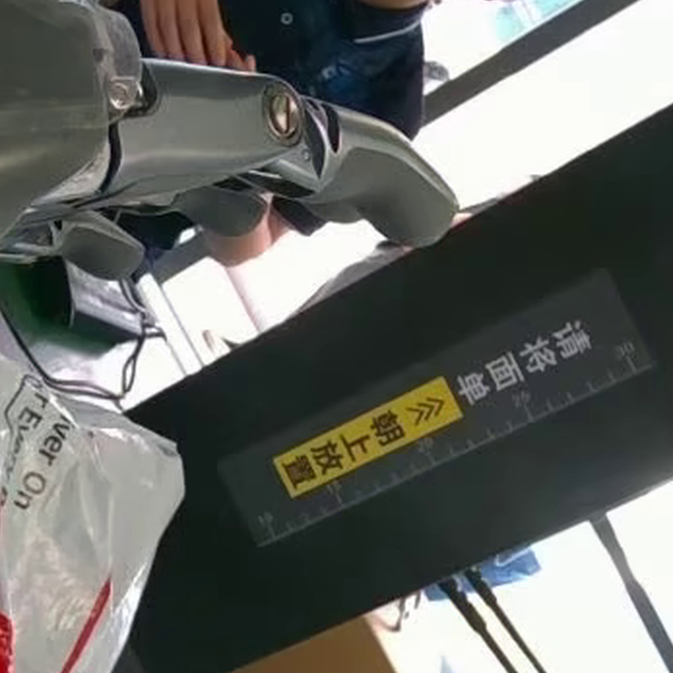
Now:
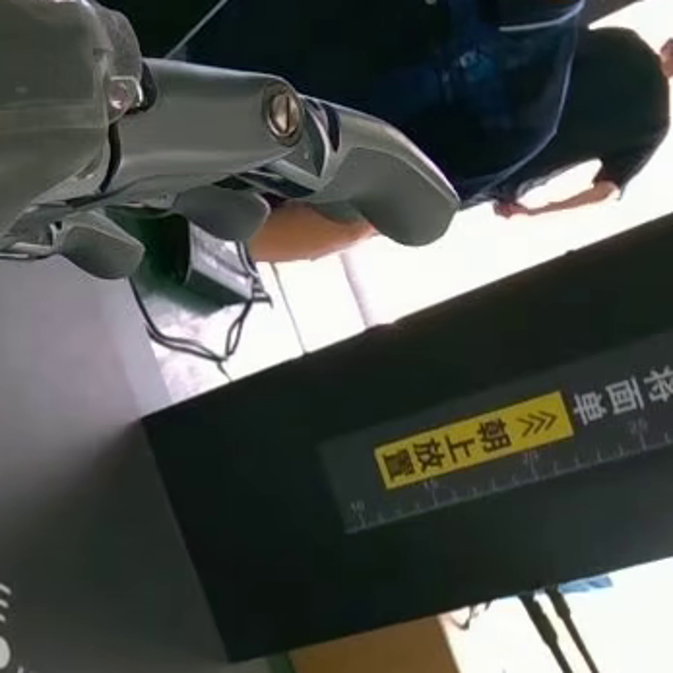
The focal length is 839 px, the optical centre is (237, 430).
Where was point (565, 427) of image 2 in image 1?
[453, 410]
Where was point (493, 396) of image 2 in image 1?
[381, 390]
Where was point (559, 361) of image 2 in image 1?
[439, 347]
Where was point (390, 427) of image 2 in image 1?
[286, 435]
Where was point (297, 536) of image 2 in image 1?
[210, 558]
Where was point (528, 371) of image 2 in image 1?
[411, 360]
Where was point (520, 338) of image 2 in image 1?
[399, 330]
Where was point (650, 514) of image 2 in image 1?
[547, 484]
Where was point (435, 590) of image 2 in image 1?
[352, 592]
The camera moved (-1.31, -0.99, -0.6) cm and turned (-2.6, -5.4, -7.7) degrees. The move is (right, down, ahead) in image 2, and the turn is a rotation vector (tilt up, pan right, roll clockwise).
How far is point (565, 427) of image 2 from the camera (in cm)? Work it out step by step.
Same point in image 1: (453, 410)
Lens distortion: small
Corrected for the turn = (453, 410) rotated by (2.6, 5.4, 7.7) degrees = (543, 406)
Disparity in x = 543 - 565 = -22 px
Pixels from centre = 543 - 237 = 306 px
Depth = (focal length * move right - pixels from centre * move ahead) / disparity = (839 * (-1.31) - 306 * (-0.6)) / (-22) = (-1099.09 - (-183.6)) / (-22) = -915.49 / (-22) = 41.6 cm
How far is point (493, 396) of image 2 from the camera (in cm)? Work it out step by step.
Same point in image 1: (381, 390)
Lens distortion: small
Corrected for the turn = (381, 390) rotated by (2.6, 5.4, 7.7) degrees = (471, 376)
Disparity in x = 471 - 493 = -22 px
Pixels from centre = 471 - 237 = 234 px
Depth = (focal length * move right - pixels from centre * move ahead) / disparity = (839 * (-1.31) - 234 * (-0.6)) / (-22) = (-1099.09 - (-140.4)) / (-22) = -958.69 / (-22) = 43.6 cm
